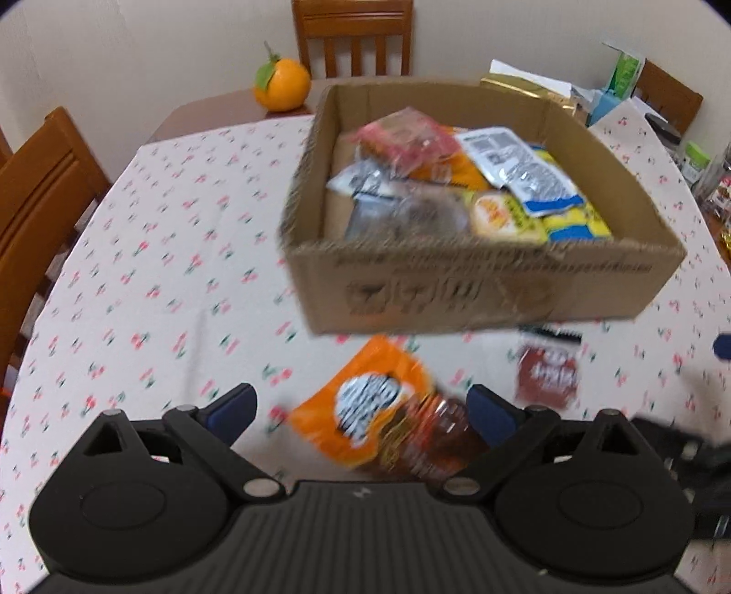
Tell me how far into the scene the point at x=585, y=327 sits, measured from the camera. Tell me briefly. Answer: Estimated at 20.4cm.
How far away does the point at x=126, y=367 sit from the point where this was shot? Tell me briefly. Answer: Roughly 19.6cm from the viewpoint.
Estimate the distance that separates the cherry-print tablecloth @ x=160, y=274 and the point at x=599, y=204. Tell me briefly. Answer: Straight line: 38.4cm.
